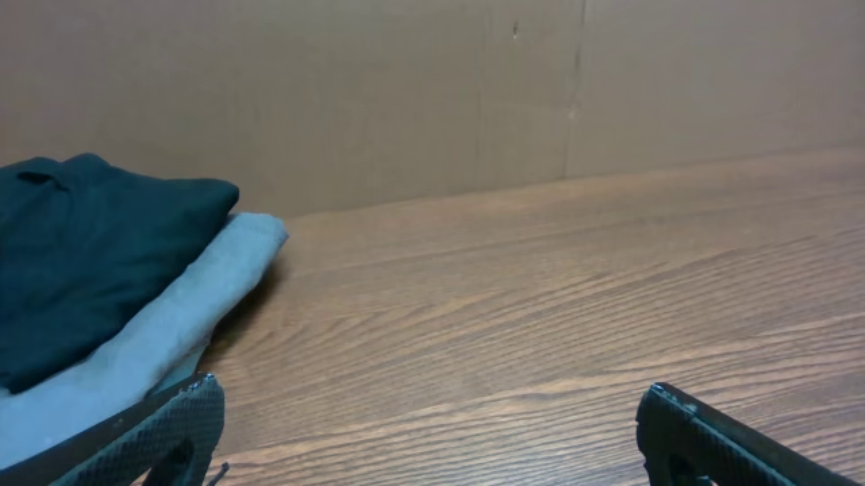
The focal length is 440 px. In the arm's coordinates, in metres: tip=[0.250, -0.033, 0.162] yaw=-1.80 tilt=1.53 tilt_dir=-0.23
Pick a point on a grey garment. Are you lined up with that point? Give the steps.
Grey garment: pixel (103, 385)
Going straight down, the gripper lands: below the picture
Gap right in the picture ≈ -0.201 m
Gap up in the picture ≈ 0.123 m
Picture right, in the arm's axes = (cos(yaw), sin(yaw)) = (cos(-1.80), sin(-1.80)) = (-0.227, -0.974)
Picture up, in the arm's axes = (-sin(yaw), cos(yaw)) = (0.974, -0.227)
Move = gap right × picture right + gap up × picture up = -0.201 × (-0.227, -0.974) + 0.123 × (0.974, -0.227) = (0.165, 0.168) m
Target = tip + move = (0.250, -0.033) + (0.165, 0.168) = (0.415, 0.135) m
Distance to move = √(0.165² + 0.168²) = 0.235 m
Lined up (within 0.02 m)? 0.235 ≥ 0.02, so no
